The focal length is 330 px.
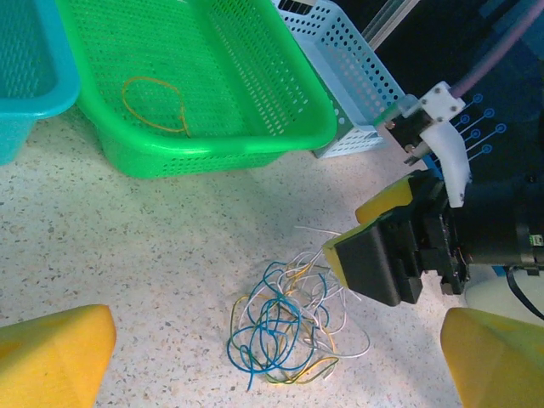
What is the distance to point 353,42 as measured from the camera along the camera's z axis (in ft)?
2.028

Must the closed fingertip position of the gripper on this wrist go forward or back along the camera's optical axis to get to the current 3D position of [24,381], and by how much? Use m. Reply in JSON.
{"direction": "back", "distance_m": 0.030}

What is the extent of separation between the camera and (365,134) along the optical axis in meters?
0.463

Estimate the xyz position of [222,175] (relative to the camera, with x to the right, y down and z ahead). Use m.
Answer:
(-0.056, -0.032, 0.375)

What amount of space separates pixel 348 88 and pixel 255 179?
0.350m

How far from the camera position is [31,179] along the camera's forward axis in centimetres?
26.7

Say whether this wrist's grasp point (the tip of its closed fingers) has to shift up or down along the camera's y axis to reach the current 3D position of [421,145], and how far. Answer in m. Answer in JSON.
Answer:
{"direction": "up", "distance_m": 0.071}

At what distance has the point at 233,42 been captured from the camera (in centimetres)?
46.8

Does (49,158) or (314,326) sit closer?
(49,158)

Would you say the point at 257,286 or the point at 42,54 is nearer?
the point at 42,54

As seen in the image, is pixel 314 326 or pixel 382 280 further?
pixel 314 326

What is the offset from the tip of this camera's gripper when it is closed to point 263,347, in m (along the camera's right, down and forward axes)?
(-0.008, 0.096, 0.205)

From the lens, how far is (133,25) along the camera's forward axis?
0.417 m

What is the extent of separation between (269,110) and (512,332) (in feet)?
1.281

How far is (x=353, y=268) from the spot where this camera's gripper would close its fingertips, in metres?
0.150

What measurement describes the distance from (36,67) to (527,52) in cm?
71.8

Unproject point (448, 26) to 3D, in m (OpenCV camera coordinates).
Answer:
(0.356, -0.357, 0.660)

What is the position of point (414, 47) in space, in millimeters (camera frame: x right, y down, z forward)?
(312, -342, 717)

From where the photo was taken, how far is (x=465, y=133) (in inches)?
25.96

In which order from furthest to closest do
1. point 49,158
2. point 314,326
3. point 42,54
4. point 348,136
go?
point 348,136, point 314,326, point 49,158, point 42,54

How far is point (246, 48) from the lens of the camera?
45.2 cm

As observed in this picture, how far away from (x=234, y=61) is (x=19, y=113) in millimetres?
335

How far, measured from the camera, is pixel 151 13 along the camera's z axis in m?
0.449

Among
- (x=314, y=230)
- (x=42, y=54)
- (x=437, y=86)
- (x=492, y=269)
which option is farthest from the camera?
(x=492, y=269)

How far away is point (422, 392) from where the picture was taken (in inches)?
14.40

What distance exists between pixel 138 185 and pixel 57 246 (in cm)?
8.9

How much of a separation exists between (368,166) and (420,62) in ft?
1.099
